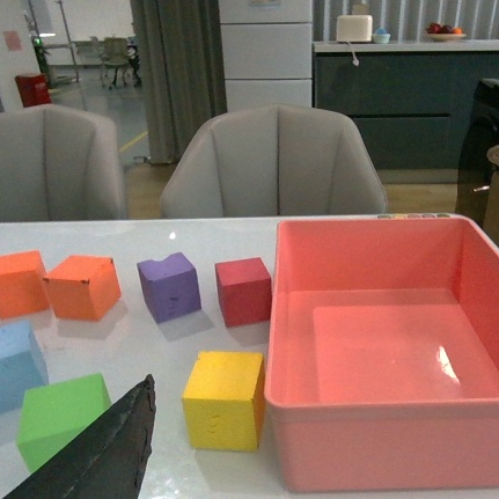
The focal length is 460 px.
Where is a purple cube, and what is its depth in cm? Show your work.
Position in the image: (169, 284)
Edge pixels: (164, 259), (178, 316)
Size in pixels = √((178 − 164)² + (316 − 259)²) = 59 px
True size ≈ 7.4 cm
Distance = focal length × true size / size in pixels = 460 × 7.4 / 59 = 57.7 cm
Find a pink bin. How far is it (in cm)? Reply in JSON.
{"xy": [413, 346], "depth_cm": 52.4}
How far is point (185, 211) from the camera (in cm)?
94.9
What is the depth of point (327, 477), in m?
0.35
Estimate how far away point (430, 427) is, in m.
0.32
